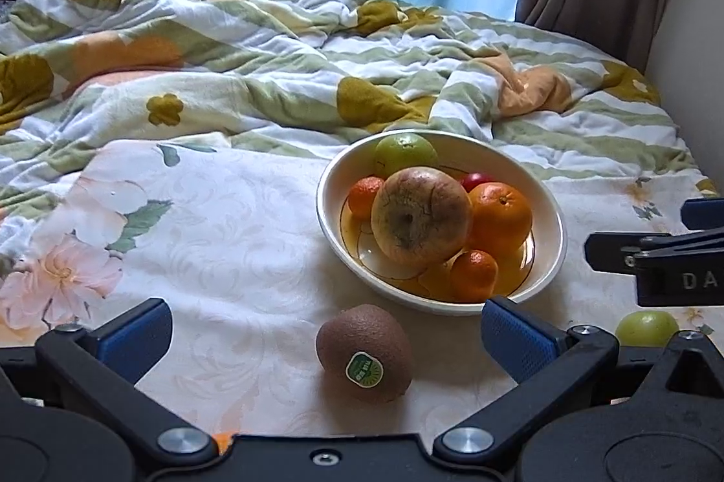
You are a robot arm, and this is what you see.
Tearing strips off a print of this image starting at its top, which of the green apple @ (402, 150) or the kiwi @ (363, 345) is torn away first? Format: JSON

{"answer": "the green apple"}

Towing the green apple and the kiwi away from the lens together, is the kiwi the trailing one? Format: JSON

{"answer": "yes"}

